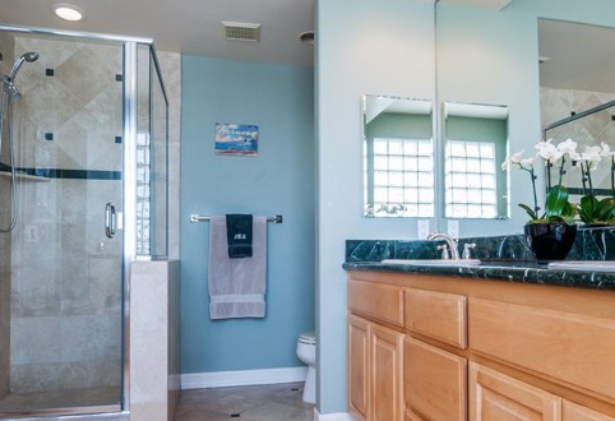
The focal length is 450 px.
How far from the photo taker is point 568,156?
1.55 m

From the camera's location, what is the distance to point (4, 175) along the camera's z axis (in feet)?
8.77

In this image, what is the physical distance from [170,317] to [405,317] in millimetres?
1257

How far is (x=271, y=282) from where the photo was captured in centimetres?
320

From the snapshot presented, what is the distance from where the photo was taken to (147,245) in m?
2.36

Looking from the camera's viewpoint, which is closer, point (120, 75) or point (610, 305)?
point (610, 305)

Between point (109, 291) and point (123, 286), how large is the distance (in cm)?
31

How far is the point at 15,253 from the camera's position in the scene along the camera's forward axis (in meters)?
2.70

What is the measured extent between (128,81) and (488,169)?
6.13ft

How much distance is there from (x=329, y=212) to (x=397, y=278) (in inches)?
29.5

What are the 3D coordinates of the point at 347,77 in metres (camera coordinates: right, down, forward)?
(0.21, -0.69, 2.38)

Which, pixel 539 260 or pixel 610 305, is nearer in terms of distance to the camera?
pixel 610 305

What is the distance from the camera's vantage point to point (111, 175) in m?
2.66

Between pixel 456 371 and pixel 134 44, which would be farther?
pixel 134 44

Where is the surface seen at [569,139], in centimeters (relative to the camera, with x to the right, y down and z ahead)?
(92, -25, 153)

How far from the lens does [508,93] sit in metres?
2.01

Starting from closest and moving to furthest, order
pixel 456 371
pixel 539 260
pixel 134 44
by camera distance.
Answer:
pixel 456 371 → pixel 539 260 → pixel 134 44

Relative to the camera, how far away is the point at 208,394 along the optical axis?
286cm

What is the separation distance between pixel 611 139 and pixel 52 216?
2893 millimetres

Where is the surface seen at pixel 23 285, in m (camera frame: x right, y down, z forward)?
(-1.69, 0.45, 2.74)

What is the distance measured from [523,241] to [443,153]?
0.82 m

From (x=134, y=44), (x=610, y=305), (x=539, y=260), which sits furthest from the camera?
(x=134, y=44)

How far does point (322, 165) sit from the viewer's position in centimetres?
232
